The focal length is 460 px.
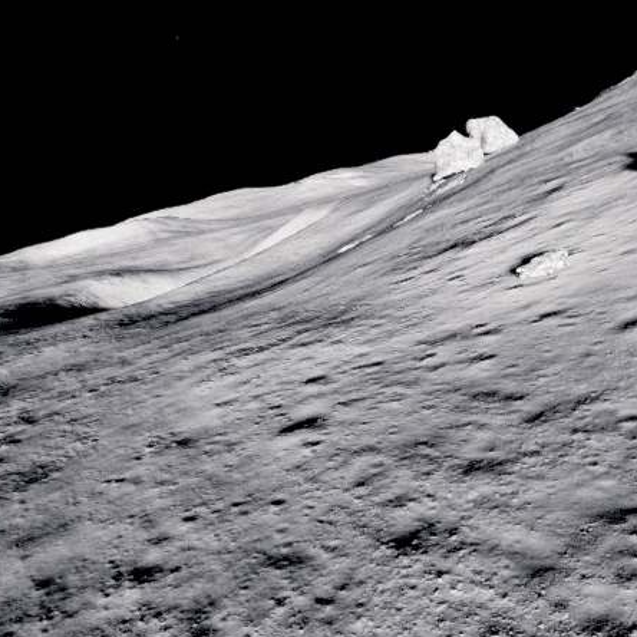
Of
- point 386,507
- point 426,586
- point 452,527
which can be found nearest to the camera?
point 426,586

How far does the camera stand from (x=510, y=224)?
25034 mm

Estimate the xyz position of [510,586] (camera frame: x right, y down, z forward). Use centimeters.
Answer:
(286, 396, 707)

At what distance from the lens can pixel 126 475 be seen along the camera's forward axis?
49.6 feet

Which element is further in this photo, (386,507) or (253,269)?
(253,269)

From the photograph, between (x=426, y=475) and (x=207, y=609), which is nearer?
(x=207, y=609)

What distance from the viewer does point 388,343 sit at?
57.8 feet

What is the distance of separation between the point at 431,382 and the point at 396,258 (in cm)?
1662

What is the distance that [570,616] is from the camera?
638 cm

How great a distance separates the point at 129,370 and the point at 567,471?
86.4 feet

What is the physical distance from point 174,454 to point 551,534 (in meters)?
11.6

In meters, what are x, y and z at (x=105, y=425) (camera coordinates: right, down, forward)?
(-9.20, 4.56, 20.46)

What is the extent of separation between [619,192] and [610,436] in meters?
18.0

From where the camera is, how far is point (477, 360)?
1376cm

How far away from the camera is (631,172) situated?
78.3 ft

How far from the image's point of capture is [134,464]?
15.8 meters

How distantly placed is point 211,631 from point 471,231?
2424 cm

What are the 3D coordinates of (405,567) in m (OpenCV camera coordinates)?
(1.48, 4.20, 8.08)

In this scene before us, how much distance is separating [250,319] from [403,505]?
75.3 feet

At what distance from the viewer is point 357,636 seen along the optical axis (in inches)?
285

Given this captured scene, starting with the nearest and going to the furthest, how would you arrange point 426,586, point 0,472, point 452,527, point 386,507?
1. point 426,586
2. point 452,527
3. point 386,507
4. point 0,472

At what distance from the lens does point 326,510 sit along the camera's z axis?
1018cm

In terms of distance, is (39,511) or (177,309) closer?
(39,511)
